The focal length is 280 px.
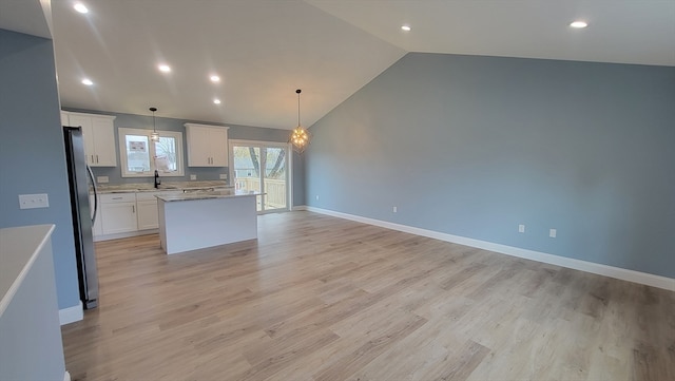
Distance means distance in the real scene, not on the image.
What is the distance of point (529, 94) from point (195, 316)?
5.01 meters

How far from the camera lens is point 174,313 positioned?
266 cm

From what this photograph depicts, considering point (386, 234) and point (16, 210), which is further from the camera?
point (386, 234)

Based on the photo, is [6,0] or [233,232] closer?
[6,0]

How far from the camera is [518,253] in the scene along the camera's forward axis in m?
4.32

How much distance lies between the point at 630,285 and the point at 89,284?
19.5ft

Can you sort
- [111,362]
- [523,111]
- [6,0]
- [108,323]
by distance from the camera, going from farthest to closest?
[523,111] > [108,323] > [111,362] > [6,0]

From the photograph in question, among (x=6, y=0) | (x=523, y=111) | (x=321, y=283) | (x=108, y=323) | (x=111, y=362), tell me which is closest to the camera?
(x=6, y=0)

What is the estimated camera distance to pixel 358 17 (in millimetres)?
3639

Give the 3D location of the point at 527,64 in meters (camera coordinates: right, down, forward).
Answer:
(2.71, -1.79, 4.05)

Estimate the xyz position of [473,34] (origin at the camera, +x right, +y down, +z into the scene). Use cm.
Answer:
(163, -188, 342)

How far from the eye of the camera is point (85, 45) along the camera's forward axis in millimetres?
3730

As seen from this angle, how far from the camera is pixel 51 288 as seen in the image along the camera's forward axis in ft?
5.24

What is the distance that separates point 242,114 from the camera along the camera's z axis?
666 cm

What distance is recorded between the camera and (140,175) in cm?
587

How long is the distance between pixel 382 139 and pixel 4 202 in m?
5.43

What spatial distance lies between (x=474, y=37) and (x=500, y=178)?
2.14 meters

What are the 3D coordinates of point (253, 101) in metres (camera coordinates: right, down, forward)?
(-1.80, -1.90, 6.09)

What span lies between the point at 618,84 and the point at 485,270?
2768 mm

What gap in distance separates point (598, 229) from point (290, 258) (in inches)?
163

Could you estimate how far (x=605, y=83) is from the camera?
11.6 ft

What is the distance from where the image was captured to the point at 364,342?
2.27 metres

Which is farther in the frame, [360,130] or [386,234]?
[360,130]
